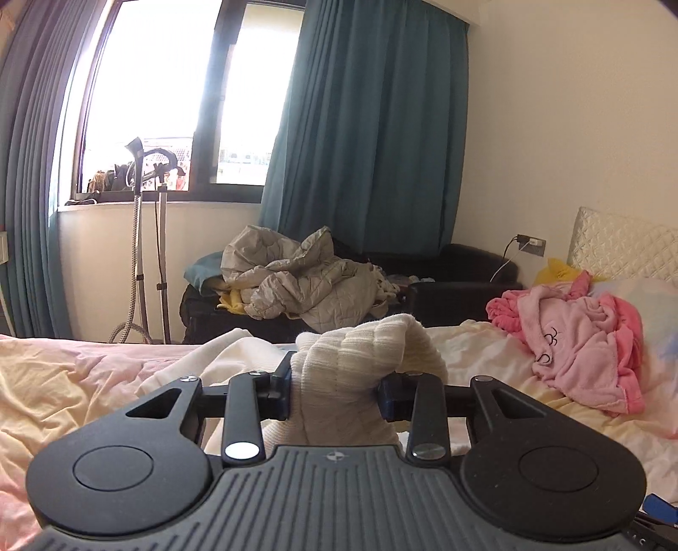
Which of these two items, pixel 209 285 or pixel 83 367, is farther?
pixel 209 285

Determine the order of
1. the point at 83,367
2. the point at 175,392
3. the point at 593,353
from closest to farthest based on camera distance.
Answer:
the point at 175,392 < the point at 83,367 < the point at 593,353

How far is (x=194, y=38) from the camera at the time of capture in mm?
1333

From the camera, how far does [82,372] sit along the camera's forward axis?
370 millimetres

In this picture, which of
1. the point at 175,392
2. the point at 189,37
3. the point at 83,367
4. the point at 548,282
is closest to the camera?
the point at 175,392

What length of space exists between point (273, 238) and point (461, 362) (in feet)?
3.381

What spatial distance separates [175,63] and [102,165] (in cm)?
73.5

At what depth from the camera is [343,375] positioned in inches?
4.38

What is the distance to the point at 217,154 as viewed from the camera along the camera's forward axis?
1.596 m

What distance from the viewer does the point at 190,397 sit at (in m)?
0.081

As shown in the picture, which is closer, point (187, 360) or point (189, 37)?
point (187, 360)

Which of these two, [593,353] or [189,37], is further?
[189,37]

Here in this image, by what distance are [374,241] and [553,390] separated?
4.638 ft

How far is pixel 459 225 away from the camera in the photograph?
6.528 ft

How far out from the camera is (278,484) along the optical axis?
0.166 ft

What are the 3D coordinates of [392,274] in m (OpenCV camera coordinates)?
(0.333, -0.052, 1.862)

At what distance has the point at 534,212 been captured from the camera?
1392mm

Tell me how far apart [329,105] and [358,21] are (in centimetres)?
61.3

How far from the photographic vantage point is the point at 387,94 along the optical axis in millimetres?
1644

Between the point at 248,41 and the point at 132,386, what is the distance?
6.319 feet

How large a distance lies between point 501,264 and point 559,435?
1.679 m

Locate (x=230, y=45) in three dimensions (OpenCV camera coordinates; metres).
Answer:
(-0.614, -1.389, 1.391)

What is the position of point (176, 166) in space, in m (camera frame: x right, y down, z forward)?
(-0.599, -0.441, 1.031)
